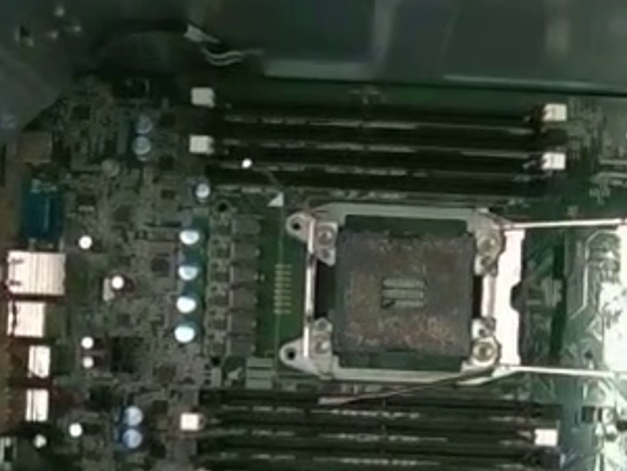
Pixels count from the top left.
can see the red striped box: nope
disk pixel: no disk in this image
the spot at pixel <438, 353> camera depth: 35.2 centimeters
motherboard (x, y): <130, 319>
